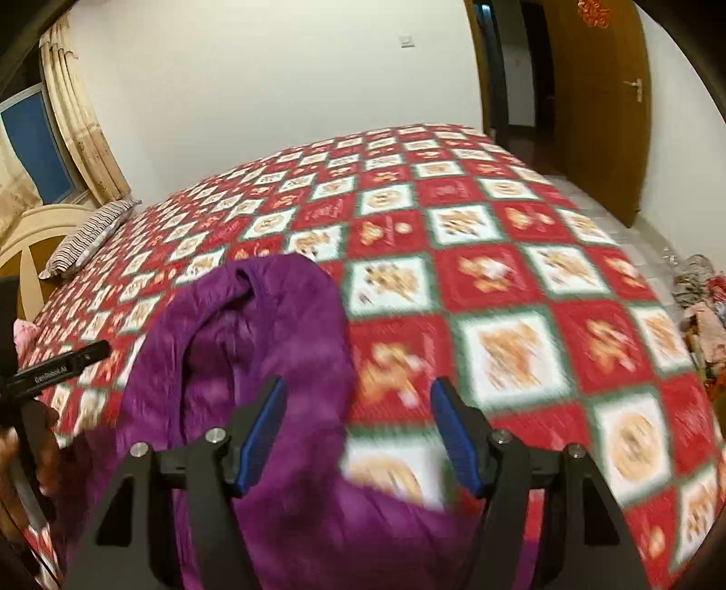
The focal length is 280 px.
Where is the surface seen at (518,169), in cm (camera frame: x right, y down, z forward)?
(31.9, -27.1, 42.0)

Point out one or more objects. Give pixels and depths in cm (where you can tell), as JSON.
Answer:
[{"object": "brown door", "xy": [599, 91]}, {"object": "pink cloth", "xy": [25, 331]}, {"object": "jacket", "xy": [254, 336], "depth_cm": 21.5}]

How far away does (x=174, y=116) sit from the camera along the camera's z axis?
3.922 feet

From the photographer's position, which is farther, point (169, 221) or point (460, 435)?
point (169, 221)

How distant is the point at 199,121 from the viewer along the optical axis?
127.3 centimetres

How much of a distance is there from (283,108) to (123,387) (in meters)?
1.68

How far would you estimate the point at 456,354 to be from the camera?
0.669 ft

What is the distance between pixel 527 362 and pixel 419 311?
0.10 meters

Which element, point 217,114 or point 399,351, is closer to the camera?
point 399,351

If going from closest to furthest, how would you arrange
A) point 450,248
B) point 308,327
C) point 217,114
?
1. point 308,327
2. point 450,248
3. point 217,114

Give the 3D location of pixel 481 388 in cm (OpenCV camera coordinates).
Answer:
(9.1, 5.6, 17.9)

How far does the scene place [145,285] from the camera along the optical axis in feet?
1.39

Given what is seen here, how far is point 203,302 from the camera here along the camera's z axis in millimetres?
243

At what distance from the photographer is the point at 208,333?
0.717ft

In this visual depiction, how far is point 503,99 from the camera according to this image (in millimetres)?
2144

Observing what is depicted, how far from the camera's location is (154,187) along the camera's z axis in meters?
1.42

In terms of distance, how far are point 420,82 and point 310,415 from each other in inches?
71.87

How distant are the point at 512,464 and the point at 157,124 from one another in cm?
216.9
